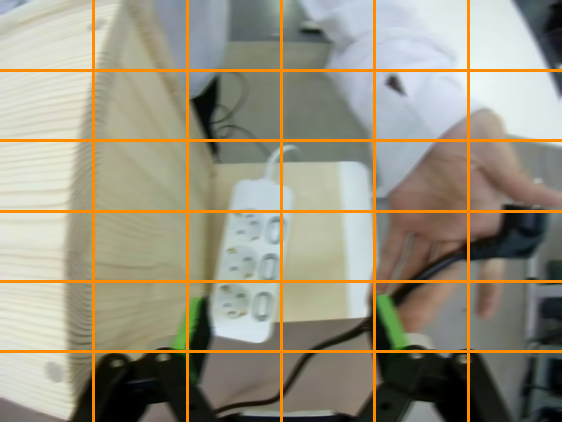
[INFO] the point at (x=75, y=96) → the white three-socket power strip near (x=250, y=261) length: 26.3 cm
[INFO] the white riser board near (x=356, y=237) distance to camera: 38.2 cm
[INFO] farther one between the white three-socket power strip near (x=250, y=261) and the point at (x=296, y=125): the point at (x=296, y=125)
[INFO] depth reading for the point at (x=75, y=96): 9.3 cm
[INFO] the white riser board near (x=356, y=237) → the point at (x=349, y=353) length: 16.6 cm
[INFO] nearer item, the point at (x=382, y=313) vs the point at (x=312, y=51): the point at (x=382, y=313)
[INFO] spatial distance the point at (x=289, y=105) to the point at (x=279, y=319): 124.2 cm
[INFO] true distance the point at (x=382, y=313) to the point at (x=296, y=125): 136.7 cm
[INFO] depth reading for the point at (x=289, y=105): 142.3 cm
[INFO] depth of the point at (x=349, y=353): 40.7 cm
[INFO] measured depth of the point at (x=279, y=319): 36.2 cm
